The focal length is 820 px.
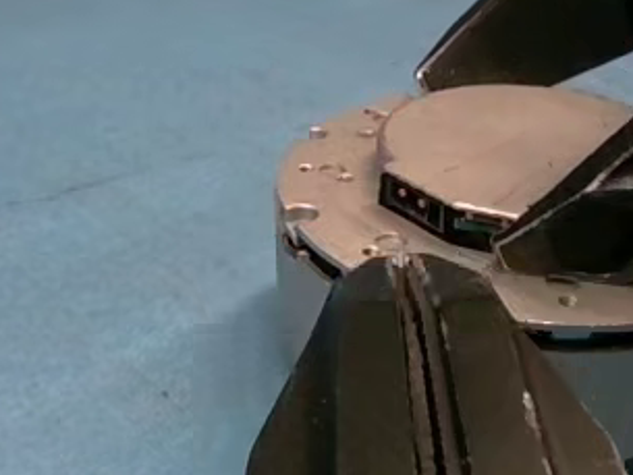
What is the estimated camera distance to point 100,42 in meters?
0.34

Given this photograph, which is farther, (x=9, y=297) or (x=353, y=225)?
(x=9, y=297)

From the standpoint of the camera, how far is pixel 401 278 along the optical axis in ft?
0.30

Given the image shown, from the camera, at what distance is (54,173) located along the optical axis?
238 millimetres

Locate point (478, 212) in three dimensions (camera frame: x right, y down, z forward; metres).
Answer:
(0.026, -0.004, 0.131)

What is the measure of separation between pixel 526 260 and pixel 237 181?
129 mm

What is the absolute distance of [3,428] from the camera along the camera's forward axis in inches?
6.10

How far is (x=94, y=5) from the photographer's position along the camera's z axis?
0.38 meters

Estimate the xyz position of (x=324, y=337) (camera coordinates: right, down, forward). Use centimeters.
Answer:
(0.1, 1.0, 8.1)

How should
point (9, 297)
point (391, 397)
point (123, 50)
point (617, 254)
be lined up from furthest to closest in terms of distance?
1. point (123, 50)
2. point (9, 297)
3. point (617, 254)
4. point (391, 397)

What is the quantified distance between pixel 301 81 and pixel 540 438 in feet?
0.82

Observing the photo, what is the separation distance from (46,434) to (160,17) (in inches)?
10.03

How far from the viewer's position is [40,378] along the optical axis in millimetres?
166

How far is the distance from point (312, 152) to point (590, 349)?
0.242 feet

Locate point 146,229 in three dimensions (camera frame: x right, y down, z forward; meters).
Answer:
(-0.044, -0.002, 0.215)

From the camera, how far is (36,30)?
0.35m

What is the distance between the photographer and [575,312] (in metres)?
0.12

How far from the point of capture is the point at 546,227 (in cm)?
11.9

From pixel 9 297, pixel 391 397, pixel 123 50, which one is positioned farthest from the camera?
pixel 123 50

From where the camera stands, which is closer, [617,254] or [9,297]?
[617,254]

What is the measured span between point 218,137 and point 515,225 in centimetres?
15.6

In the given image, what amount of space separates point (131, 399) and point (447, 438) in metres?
0.11

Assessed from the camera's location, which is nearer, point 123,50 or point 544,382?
point 544,382
